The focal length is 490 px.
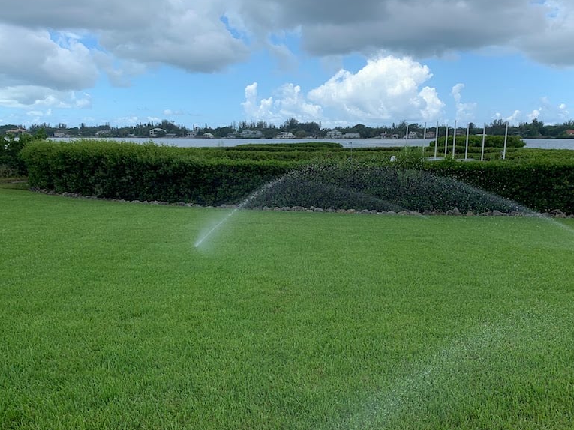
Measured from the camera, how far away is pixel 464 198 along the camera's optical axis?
33.0ft

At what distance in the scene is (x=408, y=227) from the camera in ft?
26.6

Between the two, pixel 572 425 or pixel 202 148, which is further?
pixel 202 148

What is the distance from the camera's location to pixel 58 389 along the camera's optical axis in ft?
9.22

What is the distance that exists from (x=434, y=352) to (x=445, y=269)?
7.36 ft

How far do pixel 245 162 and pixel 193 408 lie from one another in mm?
9059

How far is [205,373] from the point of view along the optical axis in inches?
116

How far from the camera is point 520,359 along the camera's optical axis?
120 inches

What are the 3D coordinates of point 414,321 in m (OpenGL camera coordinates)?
(1.00, -0.83, -3.74)

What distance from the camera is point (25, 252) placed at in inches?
241

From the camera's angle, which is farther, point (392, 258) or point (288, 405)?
point (392, 258)

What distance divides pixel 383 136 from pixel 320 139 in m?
4.81

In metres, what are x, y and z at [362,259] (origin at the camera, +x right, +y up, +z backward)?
(0.90, -0.53, -5.77)

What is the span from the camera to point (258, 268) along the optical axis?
5.36 m

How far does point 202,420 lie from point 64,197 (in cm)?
1130

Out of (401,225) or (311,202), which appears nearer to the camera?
(401,225)

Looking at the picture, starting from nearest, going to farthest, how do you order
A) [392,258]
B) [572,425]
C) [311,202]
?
[572,425] < [392,258] < [311,202]

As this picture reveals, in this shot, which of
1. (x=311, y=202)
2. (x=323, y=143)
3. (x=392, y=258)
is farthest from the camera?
(x=323, y=143)

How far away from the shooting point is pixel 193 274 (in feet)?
16.9

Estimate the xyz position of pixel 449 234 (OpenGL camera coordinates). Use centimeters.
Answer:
(252, -31, -740)

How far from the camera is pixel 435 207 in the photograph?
10119 mm

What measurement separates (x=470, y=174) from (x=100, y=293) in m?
8.35

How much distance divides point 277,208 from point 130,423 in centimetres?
839
